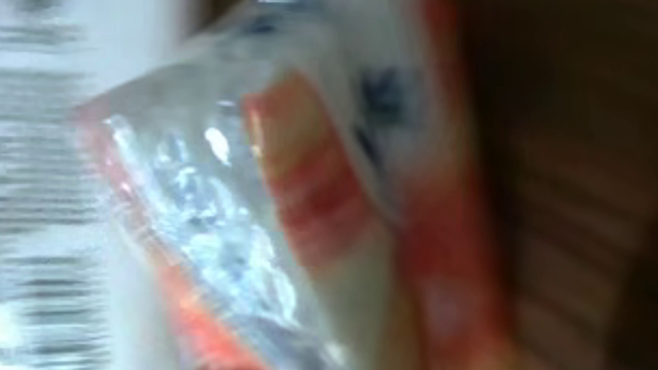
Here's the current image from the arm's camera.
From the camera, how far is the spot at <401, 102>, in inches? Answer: 3.5 inches, roughly.
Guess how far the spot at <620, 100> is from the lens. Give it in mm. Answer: About 81 millimetres.
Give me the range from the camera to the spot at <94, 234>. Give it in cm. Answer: 14.3 centimetres from the camera.
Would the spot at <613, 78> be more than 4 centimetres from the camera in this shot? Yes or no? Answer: Yes.
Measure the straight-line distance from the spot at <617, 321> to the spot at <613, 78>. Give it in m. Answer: I'd say 0.034 metres.
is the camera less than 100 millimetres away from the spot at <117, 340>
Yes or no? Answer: No.
